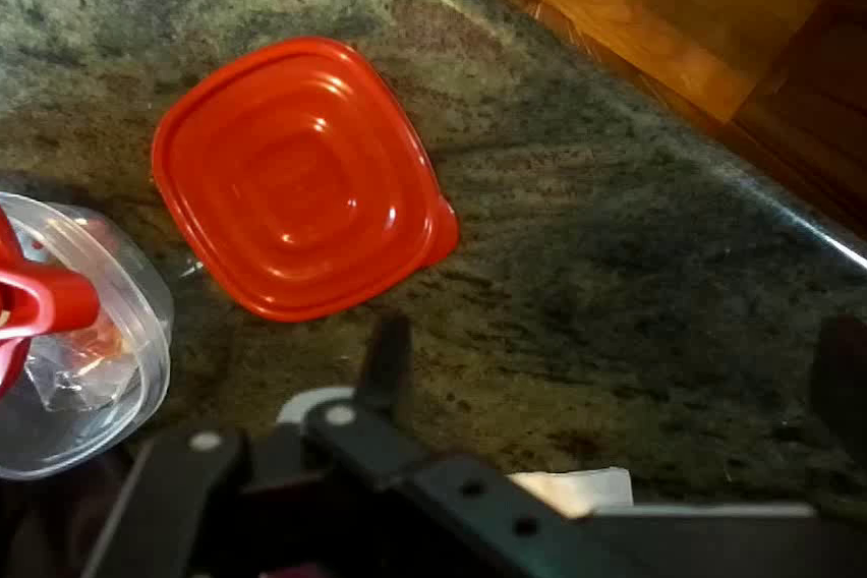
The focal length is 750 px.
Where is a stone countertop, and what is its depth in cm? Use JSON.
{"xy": [616, 235], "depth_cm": 44.5}
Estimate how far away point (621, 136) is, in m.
0.423
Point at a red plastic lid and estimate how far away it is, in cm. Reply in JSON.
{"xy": [300, 183], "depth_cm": 45.0}
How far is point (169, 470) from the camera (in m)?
0.101
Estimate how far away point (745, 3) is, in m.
1.253
